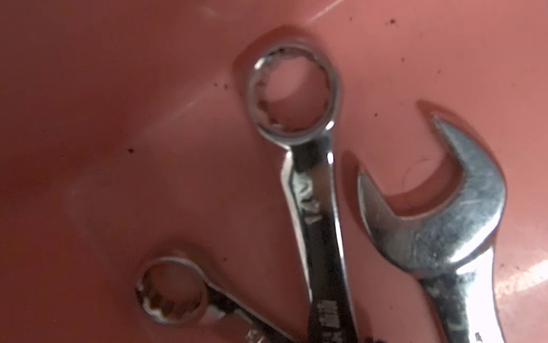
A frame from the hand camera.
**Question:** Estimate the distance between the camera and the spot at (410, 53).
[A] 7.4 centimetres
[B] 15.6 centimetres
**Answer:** [A]

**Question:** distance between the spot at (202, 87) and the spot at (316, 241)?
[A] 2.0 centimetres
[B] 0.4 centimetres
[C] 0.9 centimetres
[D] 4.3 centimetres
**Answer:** [D]

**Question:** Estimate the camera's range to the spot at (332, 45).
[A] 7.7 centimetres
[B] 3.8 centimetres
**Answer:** [A]

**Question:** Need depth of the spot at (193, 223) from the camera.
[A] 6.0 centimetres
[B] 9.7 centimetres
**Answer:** [B]

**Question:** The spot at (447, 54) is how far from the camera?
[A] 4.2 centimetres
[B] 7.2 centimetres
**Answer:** [B]

